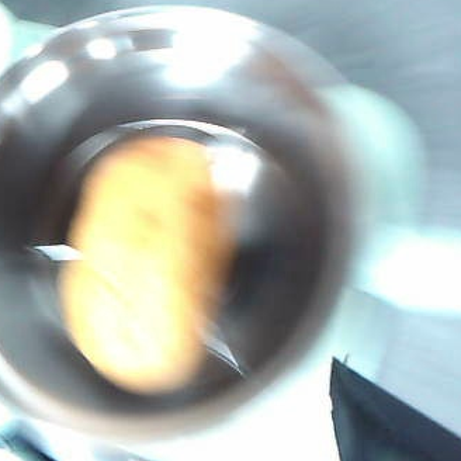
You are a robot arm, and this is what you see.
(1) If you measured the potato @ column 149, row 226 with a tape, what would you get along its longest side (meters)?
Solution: 0.090 m
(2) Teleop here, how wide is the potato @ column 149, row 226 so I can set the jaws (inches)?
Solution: 2.3 in
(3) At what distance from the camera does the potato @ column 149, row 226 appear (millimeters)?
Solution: 215 mm
